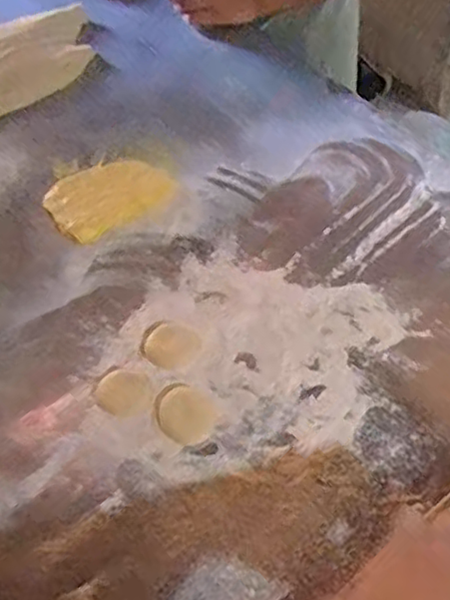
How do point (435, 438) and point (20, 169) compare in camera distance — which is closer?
point (435, 438)

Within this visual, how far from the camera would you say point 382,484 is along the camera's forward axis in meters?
0.560

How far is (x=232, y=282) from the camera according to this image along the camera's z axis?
0.681 metres

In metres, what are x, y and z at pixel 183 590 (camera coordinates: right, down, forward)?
(-0.033, 0.226, 0.521)

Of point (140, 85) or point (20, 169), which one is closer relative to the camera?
point (20, 169)

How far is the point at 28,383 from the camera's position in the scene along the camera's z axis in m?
0.628

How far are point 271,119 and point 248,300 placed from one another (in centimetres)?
27.7

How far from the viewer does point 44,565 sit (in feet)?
1.748

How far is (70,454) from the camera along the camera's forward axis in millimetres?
584

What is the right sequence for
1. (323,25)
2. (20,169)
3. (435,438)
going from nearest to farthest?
(435,438) < (20,169) < (323,25)

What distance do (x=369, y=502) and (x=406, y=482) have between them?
0.123 feet

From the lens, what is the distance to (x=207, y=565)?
530mm

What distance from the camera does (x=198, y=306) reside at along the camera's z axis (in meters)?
0.663

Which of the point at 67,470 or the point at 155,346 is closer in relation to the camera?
the point at 67,470

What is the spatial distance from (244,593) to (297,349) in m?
0.222

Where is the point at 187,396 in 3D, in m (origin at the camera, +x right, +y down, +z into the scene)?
(-0.035, 0.089, 0.611)

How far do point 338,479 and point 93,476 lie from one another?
211 millimetres

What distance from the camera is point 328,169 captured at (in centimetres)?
77.2

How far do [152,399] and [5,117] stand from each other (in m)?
0.463

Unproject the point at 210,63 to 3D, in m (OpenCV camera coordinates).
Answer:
(-0.021, -0.323, 0.876)

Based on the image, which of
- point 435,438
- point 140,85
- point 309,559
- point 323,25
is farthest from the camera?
point 323,25

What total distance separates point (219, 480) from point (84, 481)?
0.116 meters

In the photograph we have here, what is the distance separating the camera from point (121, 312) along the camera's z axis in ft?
2.186
